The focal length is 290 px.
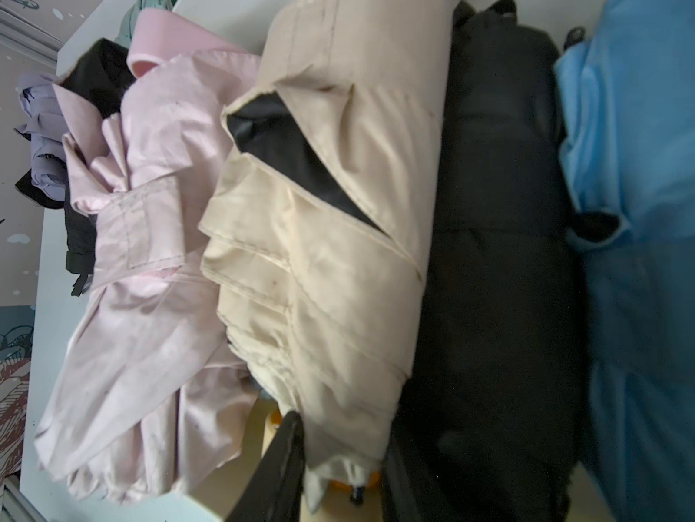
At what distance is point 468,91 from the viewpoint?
101mm

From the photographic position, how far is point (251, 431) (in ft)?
0.40

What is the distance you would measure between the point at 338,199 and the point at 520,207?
0.06 m

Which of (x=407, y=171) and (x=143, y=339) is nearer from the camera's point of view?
(x=407, y=171)

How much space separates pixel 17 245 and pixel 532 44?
2.570 ft

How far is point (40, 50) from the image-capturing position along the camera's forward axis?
537 mm

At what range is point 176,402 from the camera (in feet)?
0.34

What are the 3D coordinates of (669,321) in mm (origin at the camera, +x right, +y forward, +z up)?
(77, 72, -13)

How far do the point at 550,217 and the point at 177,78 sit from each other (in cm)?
14.3

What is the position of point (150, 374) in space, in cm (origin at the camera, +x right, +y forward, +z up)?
(-6.9, 10.0, -3.7)

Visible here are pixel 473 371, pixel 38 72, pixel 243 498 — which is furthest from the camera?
pixel 38 72

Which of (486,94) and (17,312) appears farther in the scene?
(17,312)

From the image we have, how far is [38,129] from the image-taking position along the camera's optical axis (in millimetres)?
358

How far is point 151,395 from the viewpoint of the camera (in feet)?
0.33

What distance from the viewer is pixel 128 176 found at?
0.11 meters

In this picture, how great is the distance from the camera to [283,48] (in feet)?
0.27

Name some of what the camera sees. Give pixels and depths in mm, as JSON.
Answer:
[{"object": "beige umbrella", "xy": [326, 226], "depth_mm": 72}]

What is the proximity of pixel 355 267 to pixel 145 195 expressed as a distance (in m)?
0.09
